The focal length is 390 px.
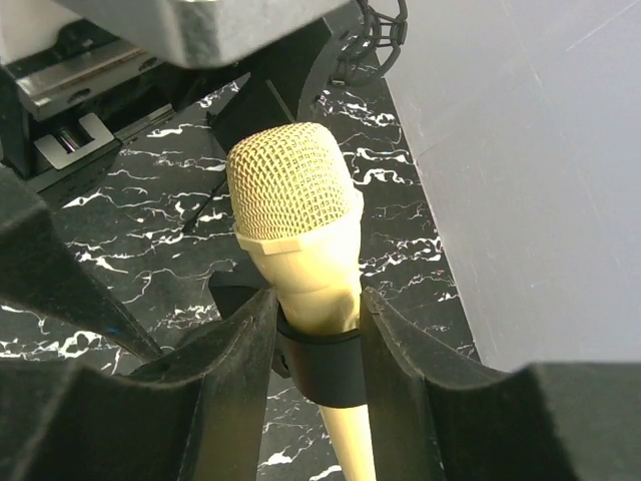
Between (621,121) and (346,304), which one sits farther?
(621,121)

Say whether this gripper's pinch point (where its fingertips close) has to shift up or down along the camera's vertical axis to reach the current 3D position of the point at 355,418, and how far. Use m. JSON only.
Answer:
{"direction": "down", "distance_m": 0.056}

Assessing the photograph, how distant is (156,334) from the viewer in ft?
1.440

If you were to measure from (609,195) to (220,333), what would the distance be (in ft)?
1.601

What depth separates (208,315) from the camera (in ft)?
1.536

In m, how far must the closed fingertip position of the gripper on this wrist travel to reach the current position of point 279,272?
0.020

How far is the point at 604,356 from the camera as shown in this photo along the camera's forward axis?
458 millimetres

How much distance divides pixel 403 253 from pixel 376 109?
0.852 ft

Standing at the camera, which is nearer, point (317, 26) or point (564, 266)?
point (317, 26)

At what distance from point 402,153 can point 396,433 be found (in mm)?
642

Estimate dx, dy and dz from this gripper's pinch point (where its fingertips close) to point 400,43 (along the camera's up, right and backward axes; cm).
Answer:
(18.7, 6.7, -17.6)

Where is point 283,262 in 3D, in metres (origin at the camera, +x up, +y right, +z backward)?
(-0.006, -0.013, -0.134)

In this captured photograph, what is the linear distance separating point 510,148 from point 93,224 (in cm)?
53.4

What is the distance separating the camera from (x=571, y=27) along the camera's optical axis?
0.443 metres

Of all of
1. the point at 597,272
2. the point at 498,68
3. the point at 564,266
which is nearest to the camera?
the point at 597,272

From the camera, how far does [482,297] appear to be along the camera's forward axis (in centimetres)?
59.9

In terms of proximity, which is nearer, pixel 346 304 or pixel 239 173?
pixel 239 173

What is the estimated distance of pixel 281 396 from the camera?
1.554 ft

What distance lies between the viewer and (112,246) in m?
0.448

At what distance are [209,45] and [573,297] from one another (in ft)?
1.794

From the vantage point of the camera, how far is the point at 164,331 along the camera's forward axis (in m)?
0.443

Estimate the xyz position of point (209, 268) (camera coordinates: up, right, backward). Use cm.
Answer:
(-2.9, -13.7, -48.5)

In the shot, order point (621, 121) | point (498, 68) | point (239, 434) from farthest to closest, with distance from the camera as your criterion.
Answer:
point (498, 68) → point (621, 121) → point (239, 434)

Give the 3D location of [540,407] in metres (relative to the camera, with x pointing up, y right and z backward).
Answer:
(-0.014, 0.019, -0.034)

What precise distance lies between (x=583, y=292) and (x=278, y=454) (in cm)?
41.1

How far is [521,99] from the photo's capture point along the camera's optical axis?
0.505 m

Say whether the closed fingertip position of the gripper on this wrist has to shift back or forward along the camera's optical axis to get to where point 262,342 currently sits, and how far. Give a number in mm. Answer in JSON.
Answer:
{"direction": "back", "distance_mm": 34}
